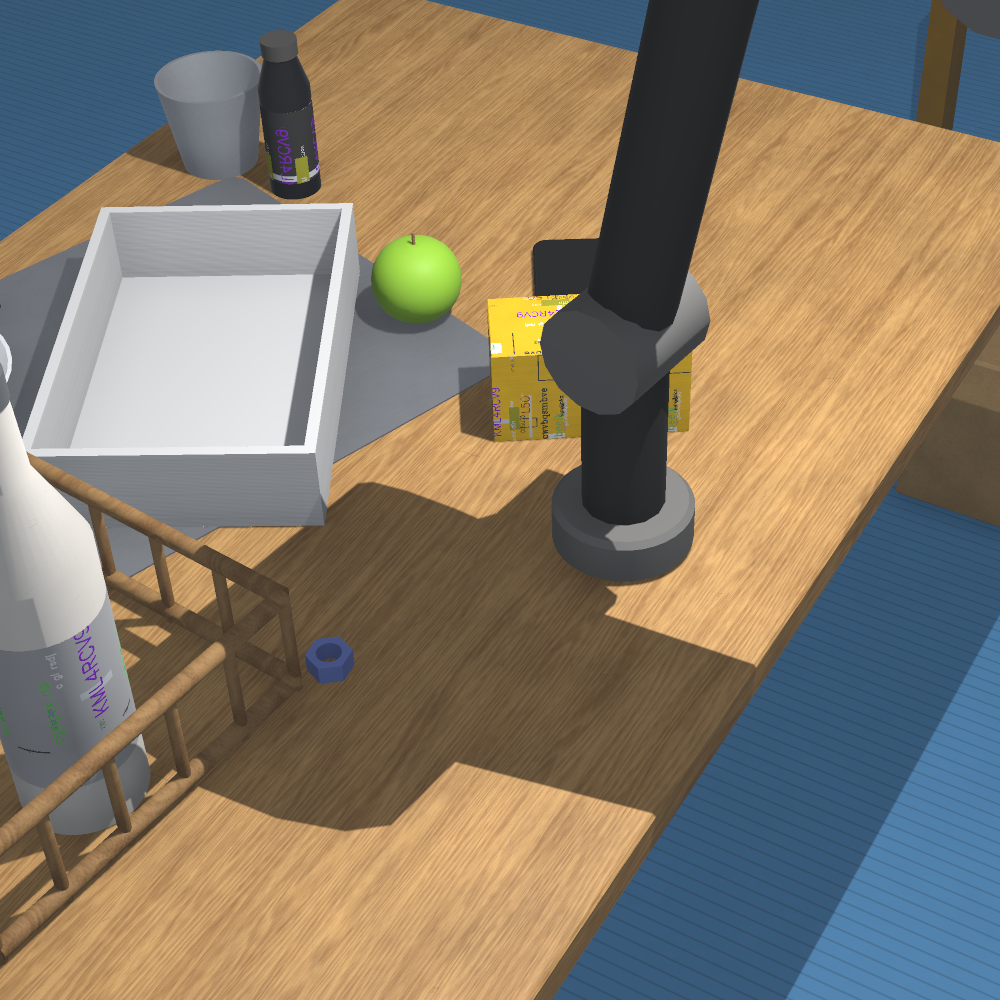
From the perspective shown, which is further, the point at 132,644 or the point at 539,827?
the point at 132,644

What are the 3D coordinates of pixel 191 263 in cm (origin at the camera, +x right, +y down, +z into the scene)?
(-24.4, -18.7, 146.0)

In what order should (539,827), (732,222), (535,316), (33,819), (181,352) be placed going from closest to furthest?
(33,819)
(539,827)
(535,316)
(181,352)
(732,222)

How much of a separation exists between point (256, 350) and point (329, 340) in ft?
0.378

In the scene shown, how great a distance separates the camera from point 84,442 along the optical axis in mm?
1314

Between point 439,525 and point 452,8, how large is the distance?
2.492 feet

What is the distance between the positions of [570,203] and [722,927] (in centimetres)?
74.5

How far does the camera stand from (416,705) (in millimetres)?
1119

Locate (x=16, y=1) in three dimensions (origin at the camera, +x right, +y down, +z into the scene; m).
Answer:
(-0.895, -0.923, 3.415)

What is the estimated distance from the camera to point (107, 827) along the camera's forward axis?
105.4 centimetres

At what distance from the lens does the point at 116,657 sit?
100.4 cm

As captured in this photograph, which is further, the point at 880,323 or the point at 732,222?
the point at 732,222

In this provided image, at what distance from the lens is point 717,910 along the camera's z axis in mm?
1838

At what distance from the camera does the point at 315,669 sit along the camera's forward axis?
1.130 m

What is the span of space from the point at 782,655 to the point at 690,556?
0.919 metres

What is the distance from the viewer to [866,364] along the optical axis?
1359 millimetres

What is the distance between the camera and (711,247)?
1.482m
